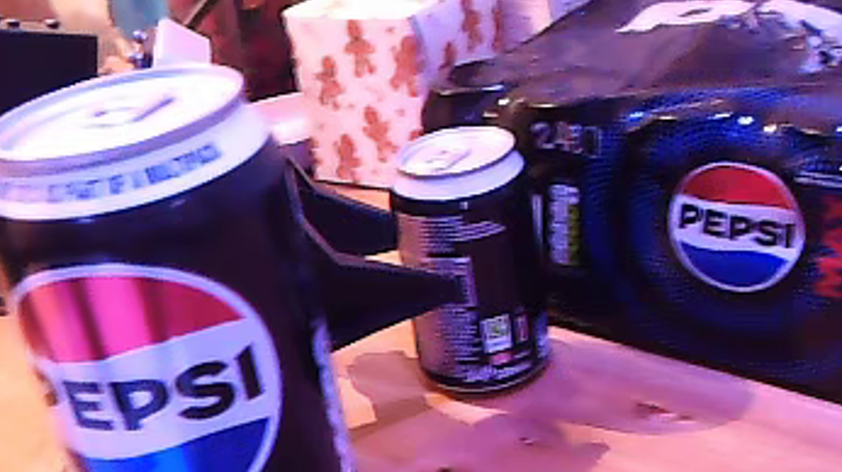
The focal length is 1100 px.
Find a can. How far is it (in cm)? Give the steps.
Location: (461, 188)
Opposite edges: (450, 129), (492, 391)
Span in pixels = √((492 - 450)² + (391 - 129)²) = 265 px
True span ≈ 12.2 cm
Distance from the camera = focal length × true span / span in pixels = 1100 × 12.2 / 265 = 50.6 cm
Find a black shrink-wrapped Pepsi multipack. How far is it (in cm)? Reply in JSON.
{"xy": [821, 176], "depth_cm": 43.1}
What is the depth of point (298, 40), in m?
0.754
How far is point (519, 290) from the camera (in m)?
0.499
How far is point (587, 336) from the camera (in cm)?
55.1
